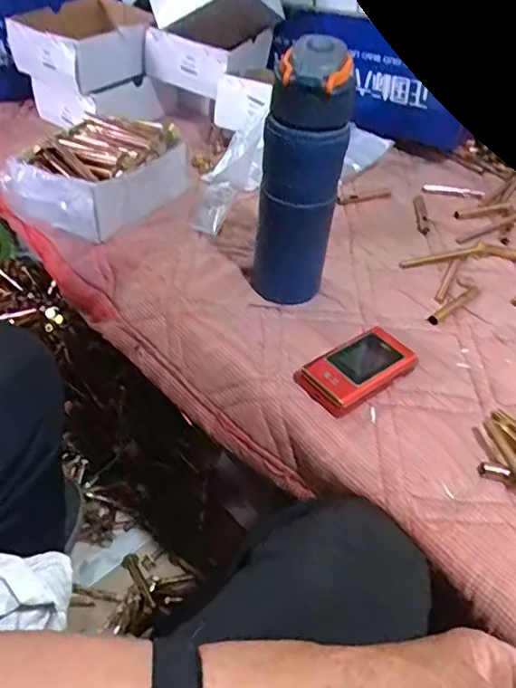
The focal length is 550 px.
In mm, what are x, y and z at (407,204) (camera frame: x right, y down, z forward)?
(211, -197, 776)

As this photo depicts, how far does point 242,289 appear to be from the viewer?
59.6cm

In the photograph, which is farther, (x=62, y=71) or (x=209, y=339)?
(x=62, y=71)

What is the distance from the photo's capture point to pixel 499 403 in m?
0.499

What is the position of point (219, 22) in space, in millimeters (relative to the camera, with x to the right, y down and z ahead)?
(-58, -483, 827)

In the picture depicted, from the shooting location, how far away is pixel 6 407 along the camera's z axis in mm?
461

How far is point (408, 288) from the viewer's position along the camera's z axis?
623 millimetres

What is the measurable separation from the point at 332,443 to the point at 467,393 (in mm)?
143

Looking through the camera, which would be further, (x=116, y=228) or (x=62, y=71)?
(x=62, y=71)

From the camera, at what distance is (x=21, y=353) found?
459 mm

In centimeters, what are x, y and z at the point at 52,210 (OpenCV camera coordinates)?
(-23.6, -15.4, 63.3)

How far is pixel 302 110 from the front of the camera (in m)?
0.455

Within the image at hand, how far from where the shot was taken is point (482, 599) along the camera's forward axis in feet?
1.210

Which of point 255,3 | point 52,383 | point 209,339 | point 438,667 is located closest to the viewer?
point 438,667

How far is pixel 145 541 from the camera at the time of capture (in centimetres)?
88.3

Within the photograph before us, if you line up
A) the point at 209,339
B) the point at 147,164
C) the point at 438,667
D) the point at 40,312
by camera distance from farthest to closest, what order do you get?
1. the point at 40,312
2. the point at 147,164
3. the point at 209,339
4. the point at 438,667

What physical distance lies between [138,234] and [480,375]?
16.52 inches

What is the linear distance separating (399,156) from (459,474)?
0.620 m

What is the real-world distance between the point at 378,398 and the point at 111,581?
0.568m

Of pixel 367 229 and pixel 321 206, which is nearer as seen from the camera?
pixel 321 206

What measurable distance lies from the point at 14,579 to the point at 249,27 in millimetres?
805

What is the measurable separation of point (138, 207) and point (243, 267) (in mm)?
171

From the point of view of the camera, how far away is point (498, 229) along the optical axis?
0.735 meters
